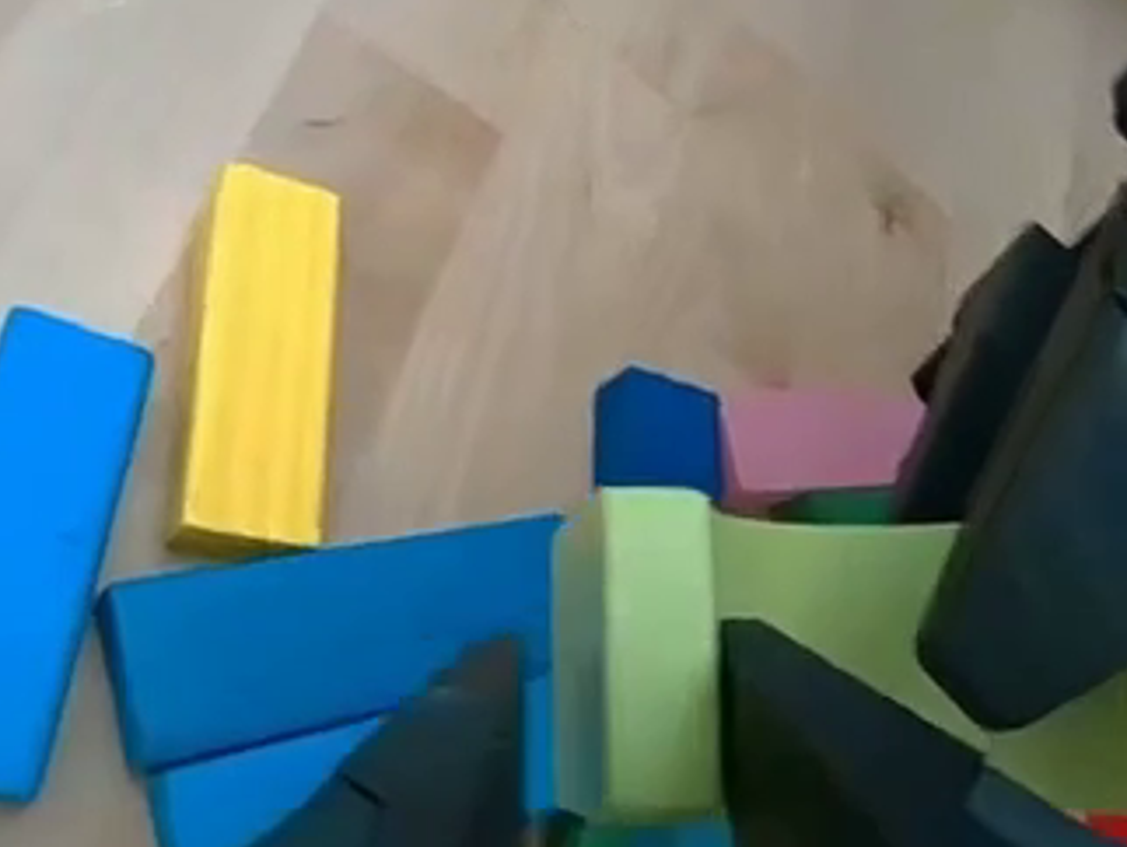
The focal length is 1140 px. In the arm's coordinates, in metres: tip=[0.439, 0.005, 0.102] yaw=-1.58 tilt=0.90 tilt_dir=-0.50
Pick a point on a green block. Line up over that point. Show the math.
Green block: pixel (652, 656)
Going straight down, the gripper lands at: (604, 694)
Gap right in the picture ~ -0.002 m
Gap up in the picture ~ 0.001 m
Picture right, in the arm's axes = (cos(yaw), sin(yaw)) = (cos(-1.58), sin(-1.58)) = (-0.009, -1.000)
Picture up, in the arm's axes = (-sin(yaw), cos(yaw)) = (1.000, -0.009)
Move = gap right * picture right + gap up * picture up = -0.002 * (-0.009, -1.000) + 0.001 * (1.000, -0.009) = (0.001, 0.002) m
Target = tip + move = (0.439, 0.005) + (0.001, 0.002) = (0.440, 0.007) m
Distance to move = sqrt(0.001**2 + 0.002**2) = 0.002 m
Lined up before the move (within 0.02 m)? 0.002 < 0.02, so yes
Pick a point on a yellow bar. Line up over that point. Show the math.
Yellow bar: pixel (260, 355)
Going straight down, the gripper lands at: (604, 694)
Gap right in the picture ~ -0.012 m
Gap up in the picture ~ 0.078 m
Picture right, in the arm's axes = (cos(yaw), sin(yaw)) = (cos(-1.58), sin(-1.58)) = (-0.009, -1.000)
Picture up, in the arm's axes = (-sin(yaw), cos(yaw)) = (1.000, -0.009)
Move = gap right * picture right + gap up * picture up = -0.012 * (-0.009, -1.000) + 0.078 * (1.000, -0.009) = (0.078, 0.011) m
Target = tip + move = (0.439, 0.005) + (0.078, 0.011) = (0.517, 0.016) m
Distance to move = sqrt(0.078**2 + 0.011**2) = 0.079 m
Lined up before the move (within 0.02 m)? 0.079 >= 0.02, so no
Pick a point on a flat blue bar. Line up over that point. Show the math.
Flat blue bar: pixel (5, 596)
Going straight down, the gripper lands at: (604, 694)
Gap right in the picture ~ -0.045 m
Gap up in the picture ~ 0.028 m
Picture right, in the arm's axes = (cos(yaw), sin(yaw)) = (cos(-1.58), sin(-1.58)) = (-0.009, -1.000)
Picture up, in the arm's axes = (-sin(yaw), cos(yaw)) = (1.000, -0.009)
Move = gap right * picture right + gap up * picture up = -0.045 * (-0.009, -1.000) + 0.028 * (1.000, -0.009) = (0.028, 0.045) m
Target = tip + move = (0.439, 0.005) + (0.028, 0.045) = (0.467, 0.050) m
Distance to move = sqrt(0.028**2 + 0.045**2) = 0.053 m
Lined up before the move (within 0.02 m)? 0.053 >= 0.02, so no
